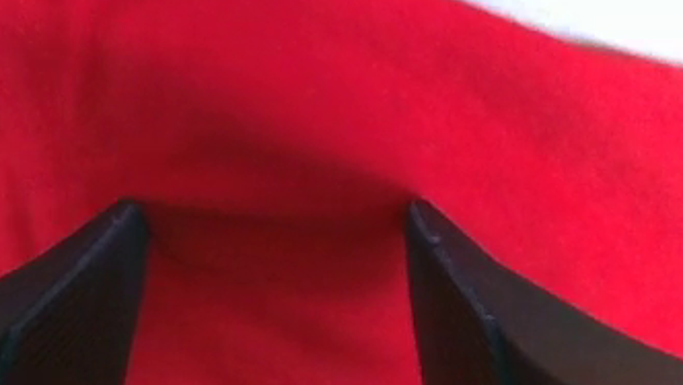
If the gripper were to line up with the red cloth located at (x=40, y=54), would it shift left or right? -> Pretty sure it's left.
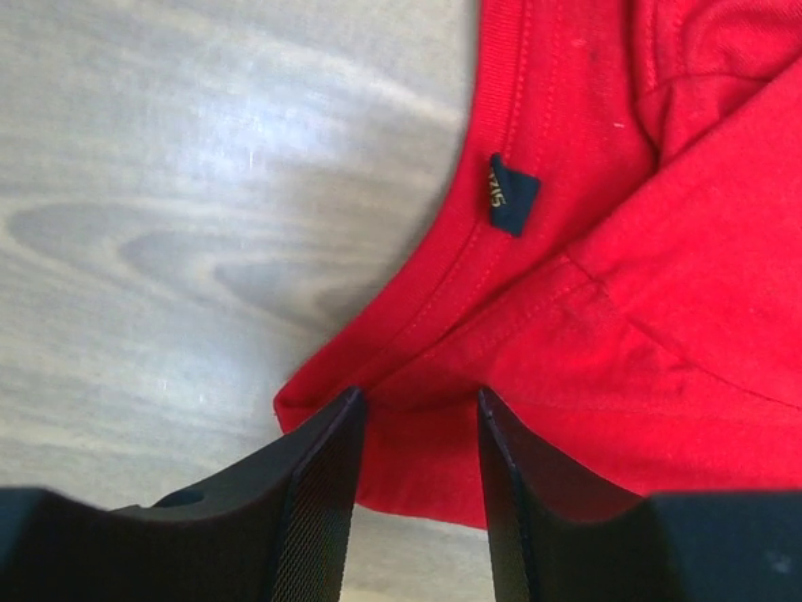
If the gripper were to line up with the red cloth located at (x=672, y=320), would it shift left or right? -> Pretty sure it's right.
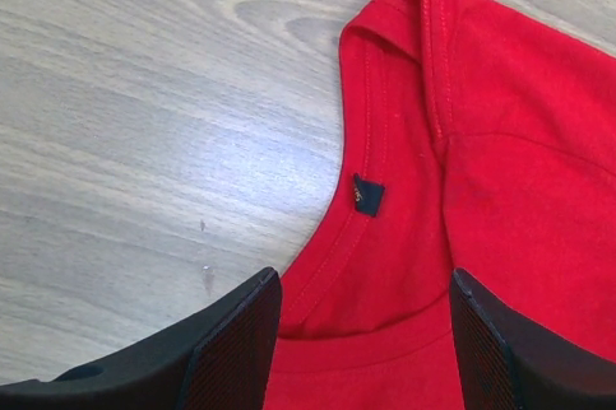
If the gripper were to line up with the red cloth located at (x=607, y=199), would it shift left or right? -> Pretty sure it's right.
